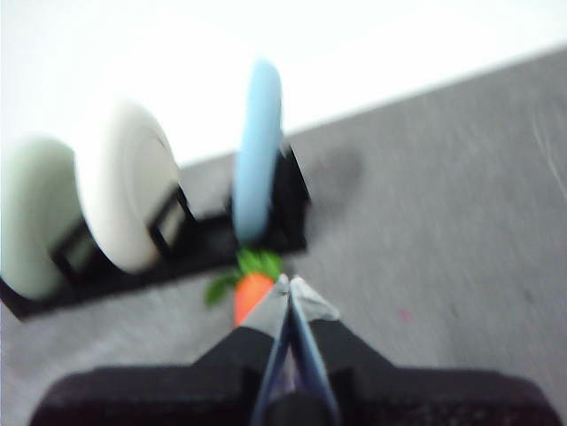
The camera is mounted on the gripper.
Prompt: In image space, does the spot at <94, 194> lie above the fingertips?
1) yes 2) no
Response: 1)

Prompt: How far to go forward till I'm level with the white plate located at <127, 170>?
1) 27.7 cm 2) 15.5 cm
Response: 1)

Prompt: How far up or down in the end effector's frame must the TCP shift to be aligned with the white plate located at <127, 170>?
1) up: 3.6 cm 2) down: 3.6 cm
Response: 2)

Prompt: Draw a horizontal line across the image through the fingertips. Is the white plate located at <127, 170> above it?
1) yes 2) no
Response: 1)

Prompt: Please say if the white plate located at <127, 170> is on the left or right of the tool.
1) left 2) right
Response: 1)

